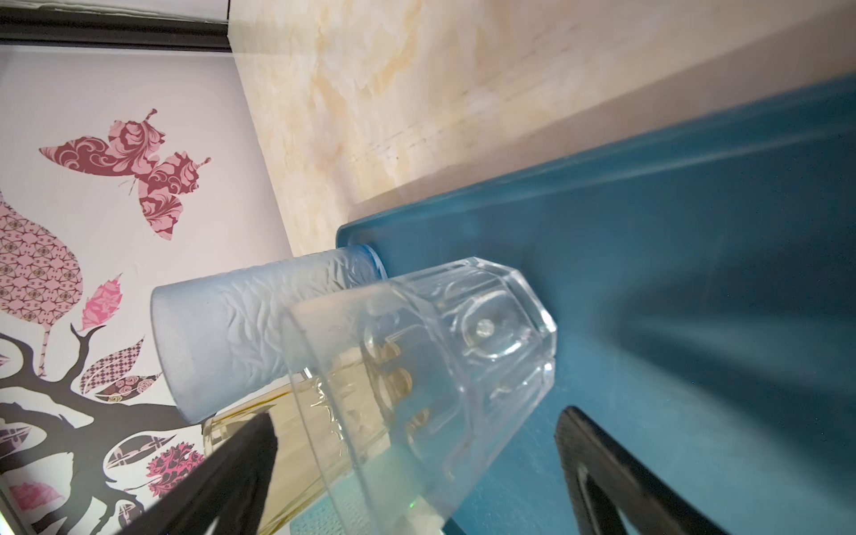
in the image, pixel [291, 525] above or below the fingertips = below
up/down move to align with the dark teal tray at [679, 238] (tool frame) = up by 5.5 cm
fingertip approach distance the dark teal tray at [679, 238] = 1.2 cm
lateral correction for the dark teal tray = right
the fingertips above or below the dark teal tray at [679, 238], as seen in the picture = below
